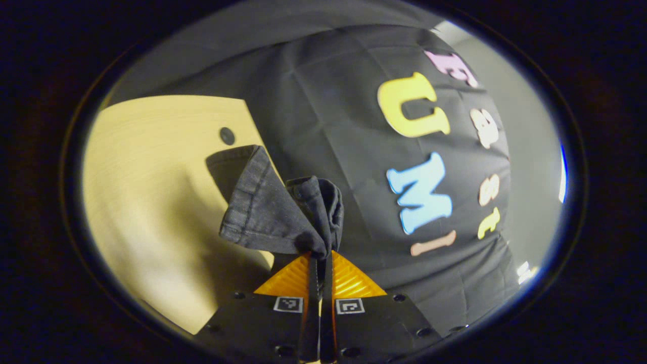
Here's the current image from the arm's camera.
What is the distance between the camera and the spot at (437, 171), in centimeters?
approx. 63 centimeters
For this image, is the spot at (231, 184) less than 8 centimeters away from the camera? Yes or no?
no
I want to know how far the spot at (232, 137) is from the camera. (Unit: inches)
approx. 16 inches
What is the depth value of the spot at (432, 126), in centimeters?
approx. 59 centimeters
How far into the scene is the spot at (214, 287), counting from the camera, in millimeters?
approx. 182 millimeters
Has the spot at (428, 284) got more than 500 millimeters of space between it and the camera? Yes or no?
yes
